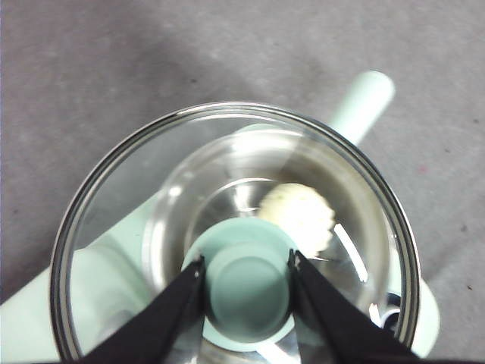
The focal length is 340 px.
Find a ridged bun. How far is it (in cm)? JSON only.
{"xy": [300, 217], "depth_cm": 17.8}
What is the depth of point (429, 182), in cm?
38.2
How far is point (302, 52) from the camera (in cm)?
39.9
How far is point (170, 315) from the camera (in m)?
0.083
